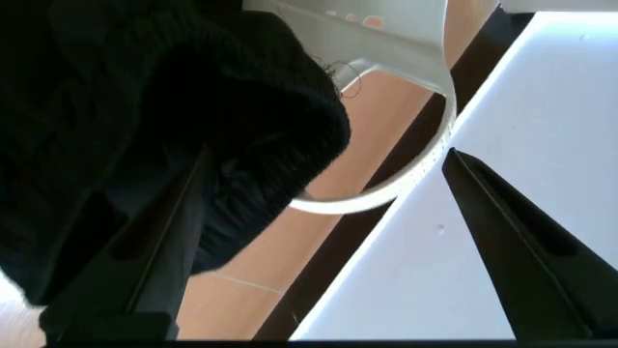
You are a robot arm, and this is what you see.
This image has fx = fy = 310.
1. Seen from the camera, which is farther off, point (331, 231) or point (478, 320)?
point (331, 231)
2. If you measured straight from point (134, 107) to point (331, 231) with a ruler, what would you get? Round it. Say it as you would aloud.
sixty-three centimetres
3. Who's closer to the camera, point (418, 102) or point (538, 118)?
point (538, 118)
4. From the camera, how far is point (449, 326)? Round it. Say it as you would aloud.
forty-nine centimetres
